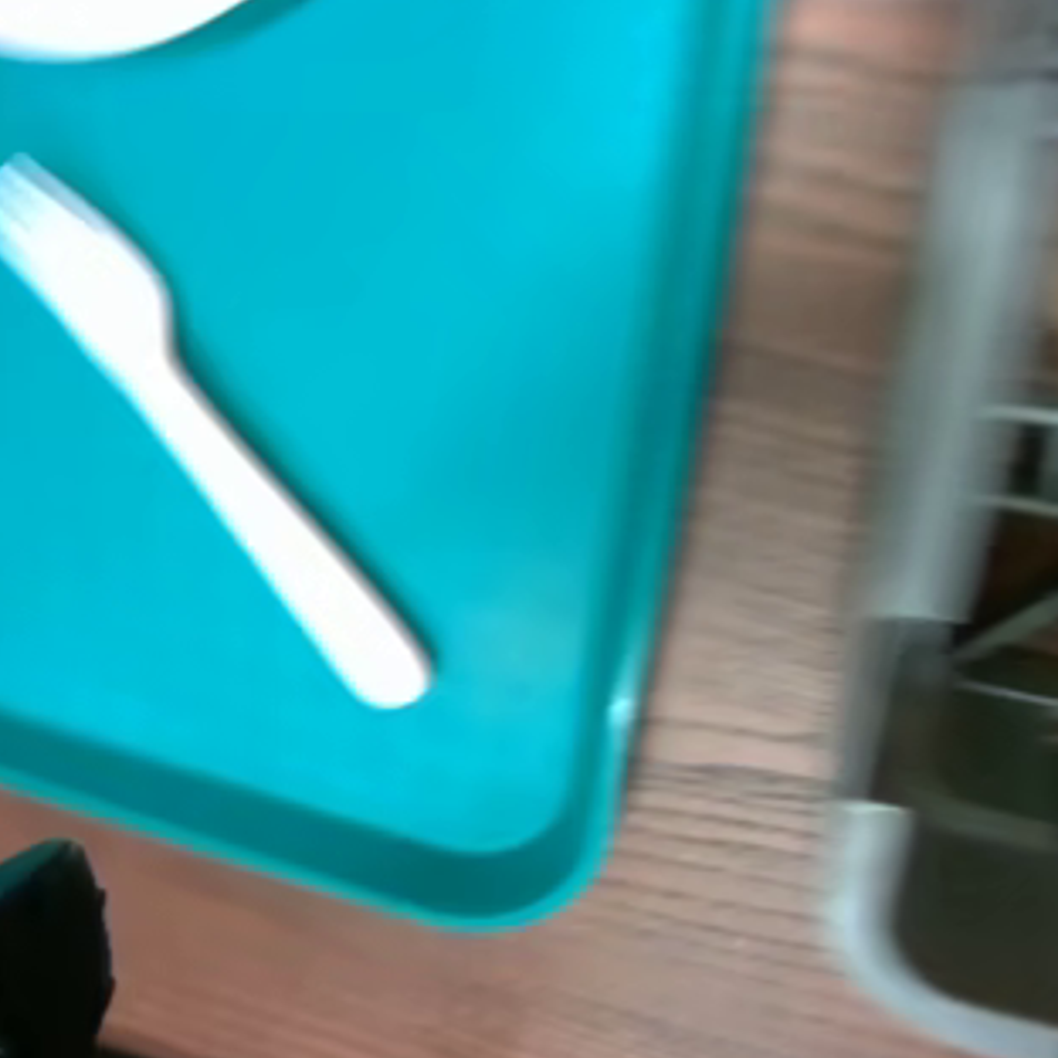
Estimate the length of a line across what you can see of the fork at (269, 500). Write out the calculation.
Real span: about 16.6 cm
Edges: (1, 172), (423, 689)
Apparent span = sqrt((423 - 1)^2 + (689 - 172)^2) = 667 px
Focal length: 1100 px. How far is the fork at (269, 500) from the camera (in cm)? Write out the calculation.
Distance = focal length * real span / apparent span = 1100 * 16.6 / 667 = 27.4 cm
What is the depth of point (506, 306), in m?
0.25
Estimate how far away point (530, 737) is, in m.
0.29
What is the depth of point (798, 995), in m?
0.30
